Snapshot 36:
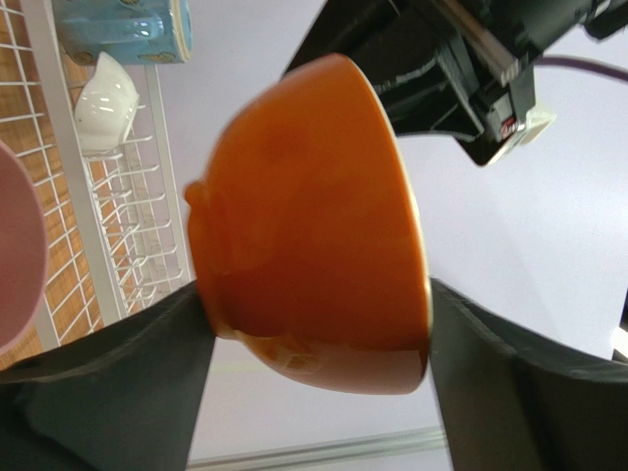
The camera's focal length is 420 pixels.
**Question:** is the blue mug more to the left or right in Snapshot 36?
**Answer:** left

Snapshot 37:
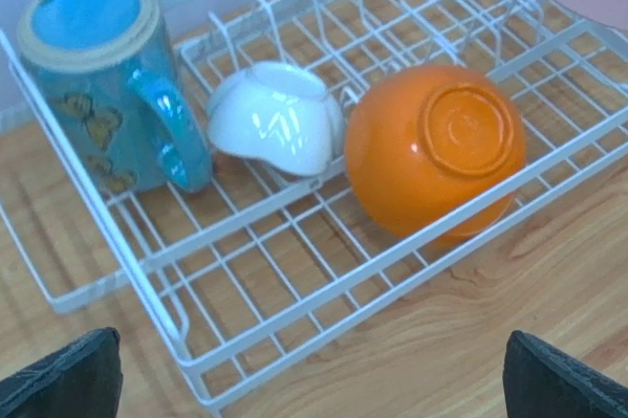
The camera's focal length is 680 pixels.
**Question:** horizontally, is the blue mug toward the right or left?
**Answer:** left

